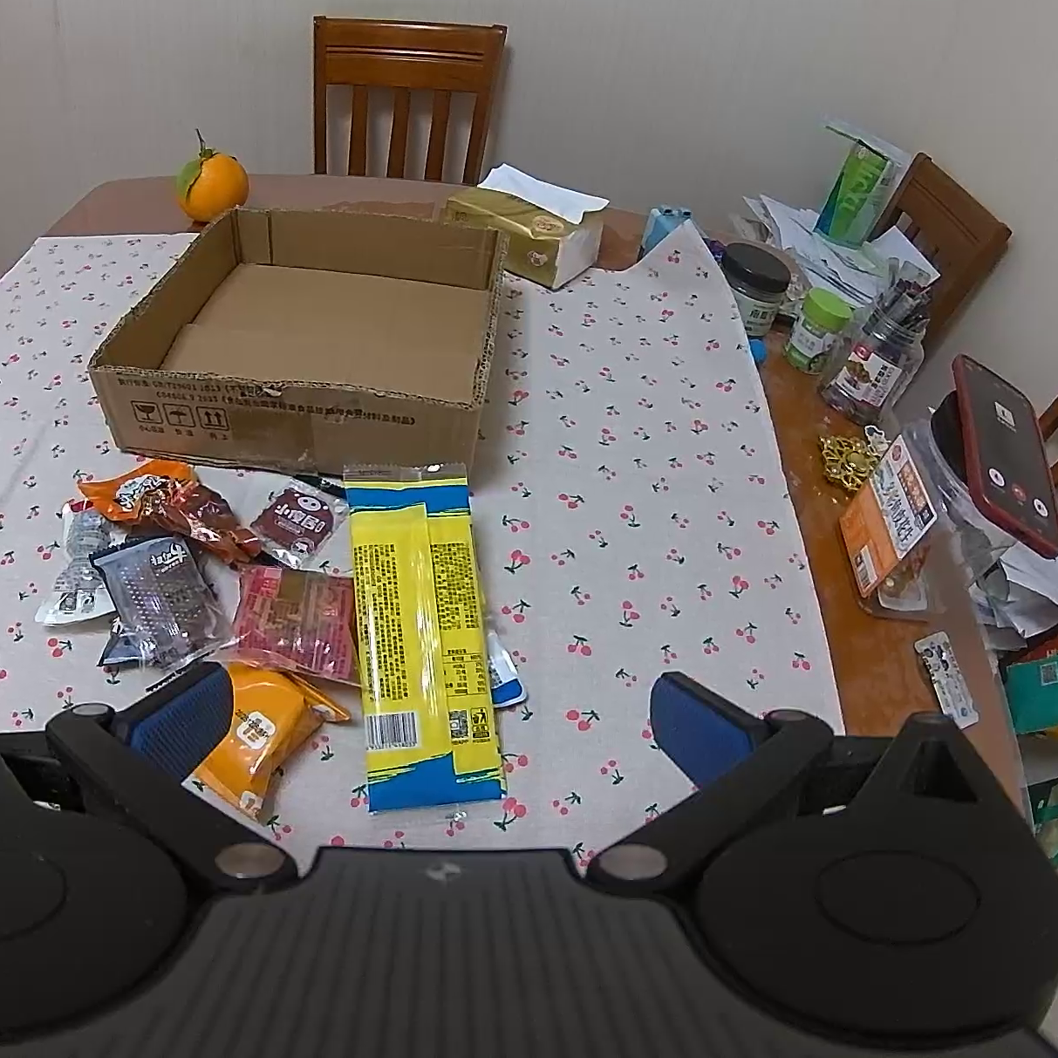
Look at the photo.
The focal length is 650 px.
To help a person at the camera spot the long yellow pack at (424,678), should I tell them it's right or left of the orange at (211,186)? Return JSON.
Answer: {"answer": "right"}
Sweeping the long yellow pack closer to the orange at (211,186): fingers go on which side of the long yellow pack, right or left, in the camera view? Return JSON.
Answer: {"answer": "right"}
